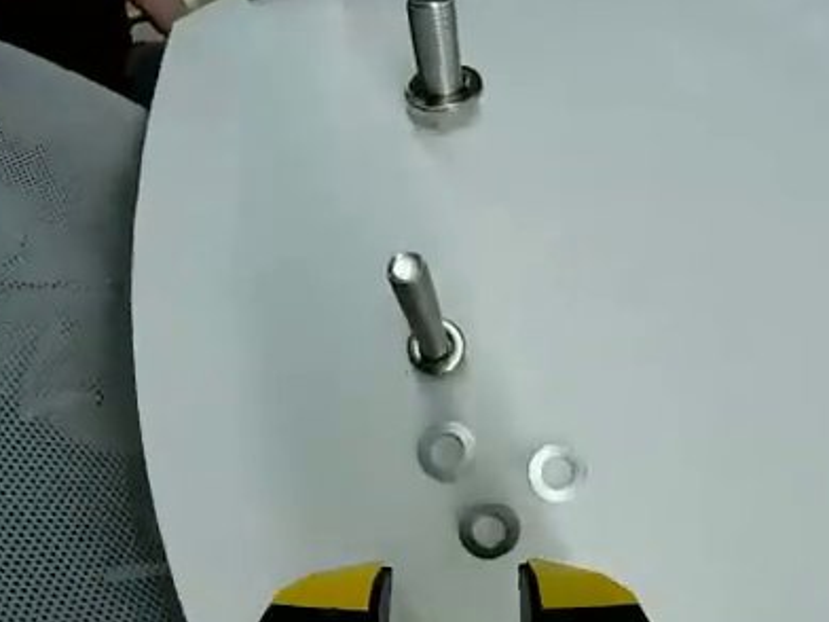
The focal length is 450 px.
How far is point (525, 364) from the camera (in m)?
0.148
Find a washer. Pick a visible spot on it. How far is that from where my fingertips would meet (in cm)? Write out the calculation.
Where the fingertips would meet: at (476, 551), depth ≈ 12.8 cm
Washer: at (550, 453), depth ≈ 13.8 cm
Ahead = object depth − fingertip depth = 13.8 − 12.8 = 1.0 cm
Right of the fingertips ≈ 2.4 cm
Down from the fingertips ≈ -2.8 cm
Distance = √(ahead² + right² + down²) = √(1.0² + 2.4² + (-2.8)²) = 3.8 cm
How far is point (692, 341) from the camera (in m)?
0.143
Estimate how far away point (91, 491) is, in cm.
16.4
